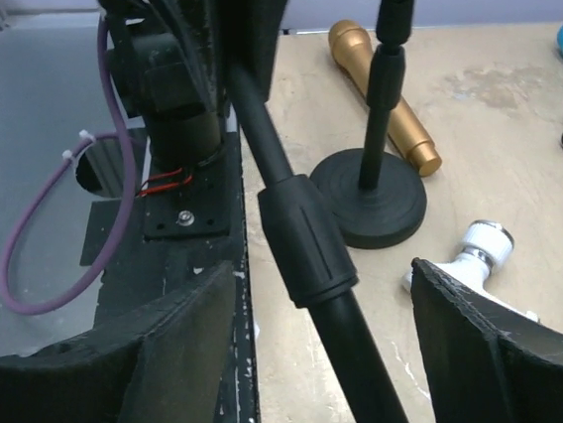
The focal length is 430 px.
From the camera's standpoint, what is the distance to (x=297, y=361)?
300 millimetres

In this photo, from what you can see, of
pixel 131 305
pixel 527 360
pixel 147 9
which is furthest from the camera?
pixel 131 305

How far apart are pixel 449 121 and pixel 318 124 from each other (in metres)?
0.144

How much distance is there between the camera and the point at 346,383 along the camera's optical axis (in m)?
0.138

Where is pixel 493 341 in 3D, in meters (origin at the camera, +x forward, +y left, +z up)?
(0.076, -0.039, -0.024)

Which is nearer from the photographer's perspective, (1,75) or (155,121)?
(155,121)

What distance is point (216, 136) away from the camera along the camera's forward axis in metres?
0.396

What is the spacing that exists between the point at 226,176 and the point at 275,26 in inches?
10.56

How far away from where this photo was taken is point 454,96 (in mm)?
485

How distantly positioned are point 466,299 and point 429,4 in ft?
2.099

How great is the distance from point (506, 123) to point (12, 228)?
0.486m

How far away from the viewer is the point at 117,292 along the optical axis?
33.3 cm

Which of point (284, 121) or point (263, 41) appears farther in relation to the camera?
point (284, 121)

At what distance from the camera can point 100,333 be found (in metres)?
0.089

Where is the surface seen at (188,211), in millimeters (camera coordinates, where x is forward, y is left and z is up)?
(377, 78, 0)

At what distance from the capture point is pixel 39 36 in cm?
56.7

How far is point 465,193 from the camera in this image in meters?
0.391

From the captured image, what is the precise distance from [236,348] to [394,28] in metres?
0.234

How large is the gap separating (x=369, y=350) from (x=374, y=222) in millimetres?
227

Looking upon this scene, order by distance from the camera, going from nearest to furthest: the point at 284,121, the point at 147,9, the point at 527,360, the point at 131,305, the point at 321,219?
the point at 527,360 < the point at 321,219 < the point at 147,9 < the point at 131,305 < the point at 284,121

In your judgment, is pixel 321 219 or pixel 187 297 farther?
pixel 321 219

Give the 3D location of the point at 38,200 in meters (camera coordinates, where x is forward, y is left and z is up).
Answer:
(0.387, 0.207, 0.010)

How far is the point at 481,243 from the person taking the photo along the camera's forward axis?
12.39 inches
